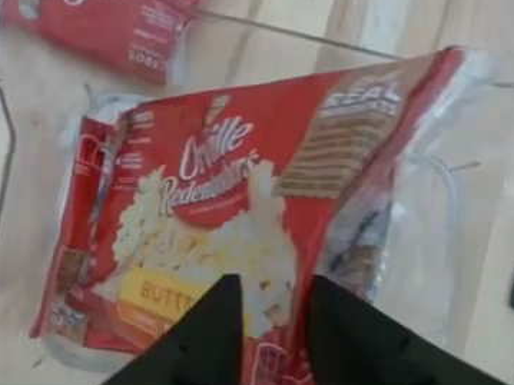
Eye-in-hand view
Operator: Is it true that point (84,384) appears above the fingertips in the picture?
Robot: No.
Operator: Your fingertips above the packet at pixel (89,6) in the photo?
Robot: No.
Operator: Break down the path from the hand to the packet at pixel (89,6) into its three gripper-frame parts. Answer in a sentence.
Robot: Travel 7.9 cm left, 7.2 cm up and 15.0 cm forward.
